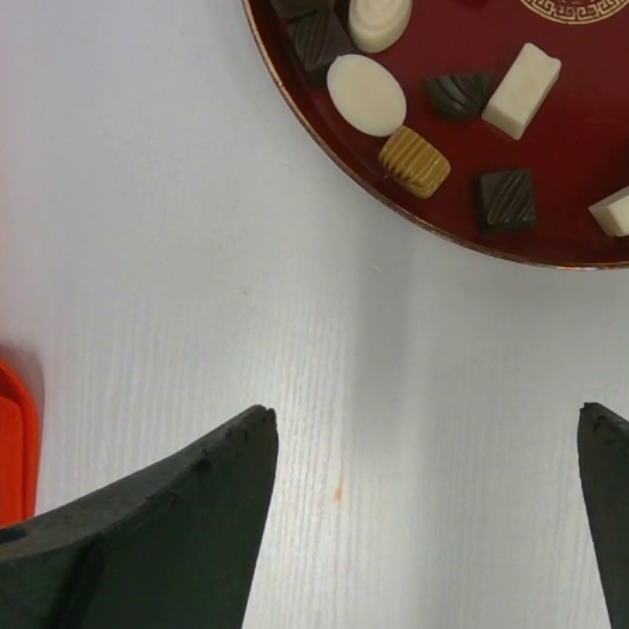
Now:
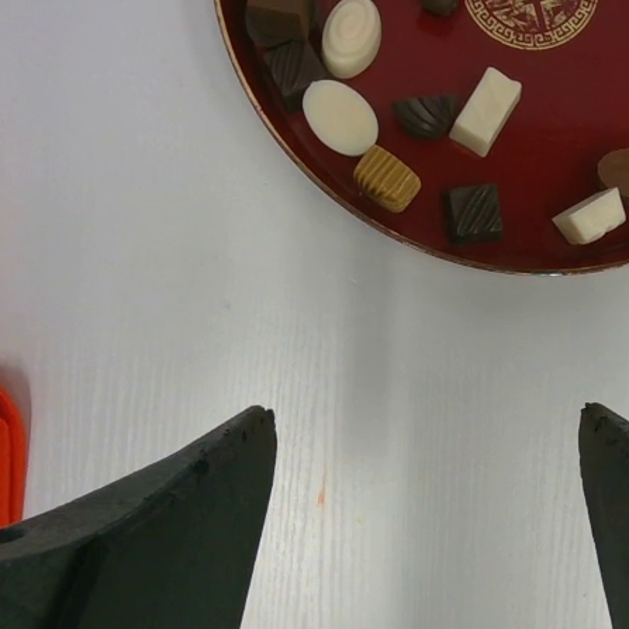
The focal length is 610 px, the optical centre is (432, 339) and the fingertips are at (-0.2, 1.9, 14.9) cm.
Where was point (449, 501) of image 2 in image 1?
[469, 501]
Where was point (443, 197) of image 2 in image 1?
[474, 183]
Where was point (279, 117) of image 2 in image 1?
[302, 94]
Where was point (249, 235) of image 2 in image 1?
[268, 218]
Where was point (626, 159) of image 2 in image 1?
out of view
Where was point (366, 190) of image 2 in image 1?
[392, 174]
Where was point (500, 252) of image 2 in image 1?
[532, 243]
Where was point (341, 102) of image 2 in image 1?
[367, 78]
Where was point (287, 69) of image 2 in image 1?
[311, 42]
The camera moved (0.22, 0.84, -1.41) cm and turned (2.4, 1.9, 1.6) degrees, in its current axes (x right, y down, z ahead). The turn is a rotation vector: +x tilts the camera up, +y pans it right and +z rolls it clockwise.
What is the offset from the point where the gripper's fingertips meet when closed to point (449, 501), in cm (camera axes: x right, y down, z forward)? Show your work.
Match in image 1: (469, 501)
Lens distortion: small
Corrected for the turn = (469, 501) rotated by (-2.4, -1.9, -1.6) degrees = (454, 528)
Disparity in y = 528 - 501 = 27 px
Pixels from centre = 528 - 339 = 189 px
Depth = (focal length * move down - pixels from centre * move ahead) / disparity = (610 * 0.84 - 189 * (-1.41)) / 27 = (512.4 - (-266.49)) / 27 = 778.89 / 27 = 28.8 cm
Right of the camera = (x - centre x) * depth / focal length = (449 - 432) * 28.8 / 610 = 0.8 cm
Down from the camera = (y - centre y) * depth / focal length = (501 - 339) * 28.8 / 610 = 7.6 cm
Offset = (right, down, depth) - fingertips = (0.8, 7.6, 28.8) - (-0.2, 1.9, 14.9) = (1.0, 5.7, 13.9) cm
Between the fingers? no
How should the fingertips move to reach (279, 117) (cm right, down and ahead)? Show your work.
Match in image 1: (302, 94)
Lens distortion: small
Corrected for the turn = (302, 94) rotated by (-2.4, -1.9, -1.6) degrees = (277, 125)
Disparity in y = 125 - 117 = 8 px, too small to triangulate
Depth: about 27.8 cm
Right of the camera = (x - centre x) * depth / focal length = (279 - 432) * 27.8 / 610 = -7.0 cm
Down from the camera = (y - centre y) * depth / focal length = (117 - 339) * 27.8 / 610 = -10.1 cm
Offset = (right, down, depth) - fingertips = (-7.0, -10.1, 27.8) - (-0.2, 1.9, 14.9) = (-6.8, -12.0, 12.9) cm
Between the fingers? no
